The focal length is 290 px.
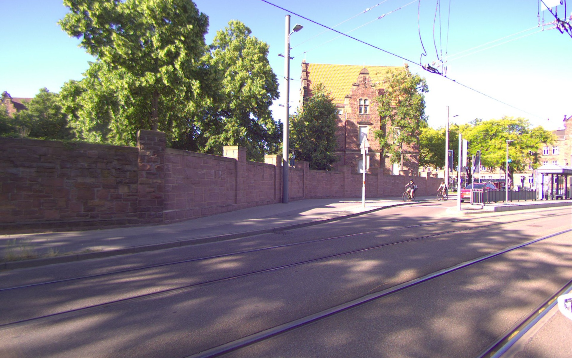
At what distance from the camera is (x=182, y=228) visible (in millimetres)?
8185

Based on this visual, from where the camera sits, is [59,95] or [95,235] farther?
[59,95]

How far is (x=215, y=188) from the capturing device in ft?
38.4

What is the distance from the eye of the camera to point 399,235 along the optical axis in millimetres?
8513

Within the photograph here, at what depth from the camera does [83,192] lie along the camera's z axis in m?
8.06

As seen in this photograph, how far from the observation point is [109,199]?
841cm

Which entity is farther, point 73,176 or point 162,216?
point 162,216

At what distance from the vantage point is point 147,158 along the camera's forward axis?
880cm

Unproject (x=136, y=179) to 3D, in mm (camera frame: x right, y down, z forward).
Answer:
(-4480, -58, 8693)

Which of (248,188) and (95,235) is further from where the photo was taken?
(248,188)

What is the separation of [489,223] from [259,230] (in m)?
8.92

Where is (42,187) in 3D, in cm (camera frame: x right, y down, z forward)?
(-634, 16, 757)

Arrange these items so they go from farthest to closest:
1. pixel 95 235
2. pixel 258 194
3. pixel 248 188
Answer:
1. pixel 258 194
2. pixel 248 188
3. pixel 95 235

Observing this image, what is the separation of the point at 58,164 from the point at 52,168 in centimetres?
17

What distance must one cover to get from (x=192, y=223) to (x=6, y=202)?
14.5 ft

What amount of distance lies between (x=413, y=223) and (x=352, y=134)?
111ft

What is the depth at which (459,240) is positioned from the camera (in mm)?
7784

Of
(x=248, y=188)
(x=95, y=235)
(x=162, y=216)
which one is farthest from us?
(x=248, y=188)

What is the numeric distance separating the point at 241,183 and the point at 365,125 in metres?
34.2

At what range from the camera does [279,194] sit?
57.4 feet

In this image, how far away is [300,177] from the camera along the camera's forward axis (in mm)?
20926

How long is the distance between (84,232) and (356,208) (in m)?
11.2

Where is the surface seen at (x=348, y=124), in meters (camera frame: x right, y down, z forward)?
(8.91, -7.98, 43.34)
